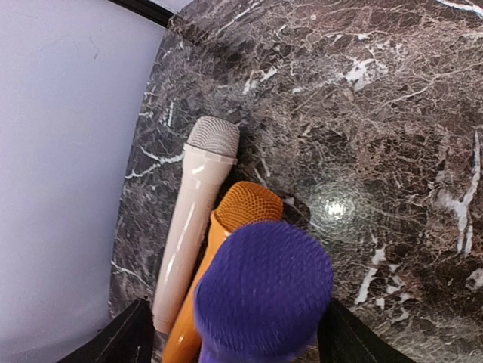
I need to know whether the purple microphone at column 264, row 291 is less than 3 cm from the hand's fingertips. yep
